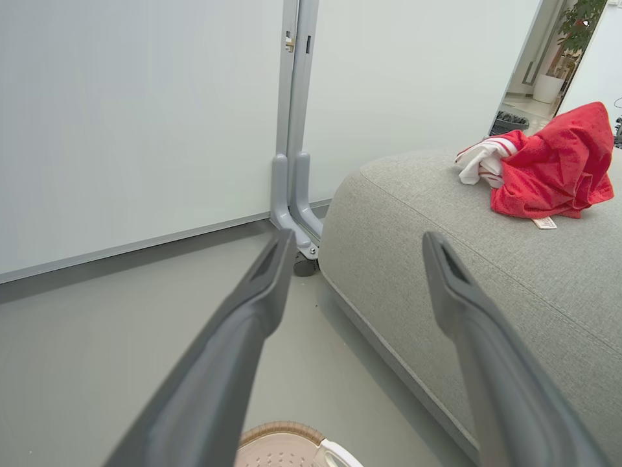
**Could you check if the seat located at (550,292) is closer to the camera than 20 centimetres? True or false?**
False

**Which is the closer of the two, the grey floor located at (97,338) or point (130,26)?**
Point (130,26)

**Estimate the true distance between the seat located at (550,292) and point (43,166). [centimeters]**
75 centimetres

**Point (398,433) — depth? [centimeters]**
50 centimetres

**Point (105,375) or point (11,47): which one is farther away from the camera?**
Point (105,375)

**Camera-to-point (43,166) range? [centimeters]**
54 centimetres

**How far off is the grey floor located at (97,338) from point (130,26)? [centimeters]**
53 centimetres

